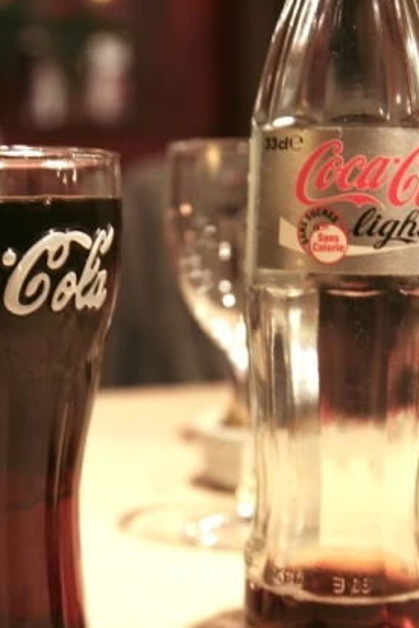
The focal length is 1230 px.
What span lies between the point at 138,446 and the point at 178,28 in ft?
8.09

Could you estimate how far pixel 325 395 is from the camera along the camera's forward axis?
0.54m

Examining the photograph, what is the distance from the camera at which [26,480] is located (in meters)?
0.50

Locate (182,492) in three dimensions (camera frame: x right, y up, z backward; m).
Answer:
(-0.02, -0.12, -0.83)

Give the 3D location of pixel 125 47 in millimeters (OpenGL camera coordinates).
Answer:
(-240, 759, -3483)

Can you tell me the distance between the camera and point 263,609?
53cm

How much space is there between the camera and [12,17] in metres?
3.13

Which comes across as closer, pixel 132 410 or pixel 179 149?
pixel 179 149

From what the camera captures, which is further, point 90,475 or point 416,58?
point 90,475

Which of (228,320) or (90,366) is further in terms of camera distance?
(228,320)

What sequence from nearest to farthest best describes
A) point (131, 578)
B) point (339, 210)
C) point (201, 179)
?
1. point (339, 210)
2. point (131, 578)
3. point (201, 179)

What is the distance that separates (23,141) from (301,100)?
8.20 feet

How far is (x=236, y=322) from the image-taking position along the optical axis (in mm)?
795

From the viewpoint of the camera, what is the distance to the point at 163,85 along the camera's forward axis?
335cm

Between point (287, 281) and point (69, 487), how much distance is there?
128 mm

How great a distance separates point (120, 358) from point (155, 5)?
167 centimetres

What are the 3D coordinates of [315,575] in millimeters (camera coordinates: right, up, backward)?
(44, -109, -519)

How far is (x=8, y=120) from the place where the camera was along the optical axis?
9.99 feet

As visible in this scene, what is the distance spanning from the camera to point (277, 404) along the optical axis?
0.55 m

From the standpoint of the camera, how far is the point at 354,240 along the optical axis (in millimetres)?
488

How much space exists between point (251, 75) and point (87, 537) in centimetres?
254

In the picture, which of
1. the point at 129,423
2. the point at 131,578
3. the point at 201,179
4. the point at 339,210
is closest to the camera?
the point at 339,210

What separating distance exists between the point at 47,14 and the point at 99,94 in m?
0.83
